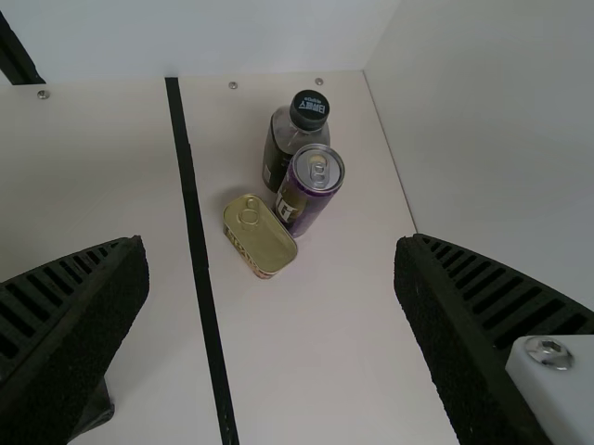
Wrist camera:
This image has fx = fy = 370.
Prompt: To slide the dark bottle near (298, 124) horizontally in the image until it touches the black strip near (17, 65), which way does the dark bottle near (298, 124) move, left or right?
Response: Left.

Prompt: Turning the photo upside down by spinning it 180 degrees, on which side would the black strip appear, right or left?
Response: Right.

